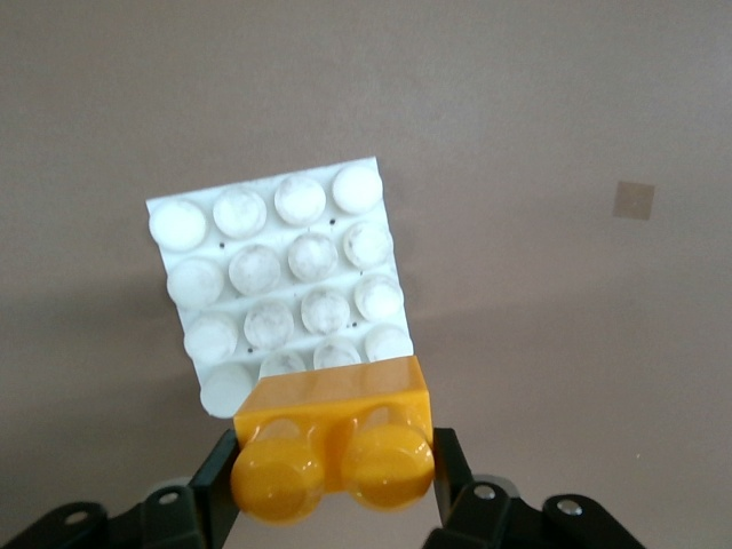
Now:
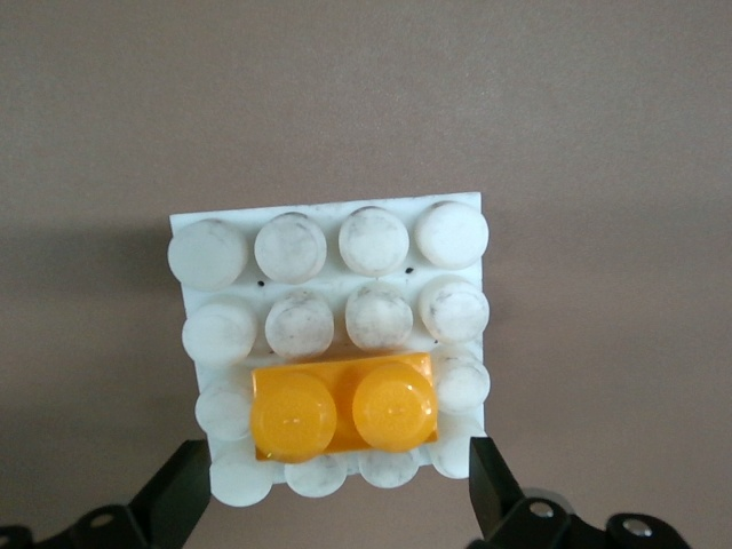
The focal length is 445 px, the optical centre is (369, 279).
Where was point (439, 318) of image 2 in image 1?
[356, 248]
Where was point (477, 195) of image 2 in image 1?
[373, 159]
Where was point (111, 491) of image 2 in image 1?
[123, 429]
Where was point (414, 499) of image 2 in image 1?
hidden
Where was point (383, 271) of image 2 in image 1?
[310, 219]
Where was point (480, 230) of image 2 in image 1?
[376, 181]
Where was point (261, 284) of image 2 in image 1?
[222, 246]
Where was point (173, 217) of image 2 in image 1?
[148, 202]
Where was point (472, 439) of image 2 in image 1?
on the gripper
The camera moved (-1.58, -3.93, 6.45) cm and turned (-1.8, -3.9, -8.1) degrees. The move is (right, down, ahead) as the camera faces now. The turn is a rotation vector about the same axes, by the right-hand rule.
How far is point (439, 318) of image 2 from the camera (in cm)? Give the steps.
Same point in image 1: (356, 248)
Lens distortion: small
With the camera's turn undone = (356, 248) rotated by (1.8, 3.9, 8.1) degrees = (392, 235)
Shift in y = 235 − 318 = -83 px
Pixels from centre = 235 − 279 = -44 px
Depth = (focal length × move down − pixels from centre × move ahead) / shift = (445 × (-3.93) − (-44) × 6.45) / (-83) = (-1748.85 − (-283.8)) / (-83) = -1465.05 / (-83) = 17.7 cm
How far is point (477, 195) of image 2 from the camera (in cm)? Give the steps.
Same point in image 1: (373, 159)
Lens distortion: small
With the camera's turn undone = (373, 159) rotated by (1.8, 3.9, 8.1) degrees = (422, 147)
Shift in x = 422 − 477 = -55 px
Pixels from centre = 422 − 369 = 53 px
Depth = (focal length × move right − pixels from centre × move ahead) / shift = (445 × (-1.58) − 53 × 6.45) / (-55) = (-703.1 − 341.85) / (-55) = -1044.95 / (-55) = 19.0 cm
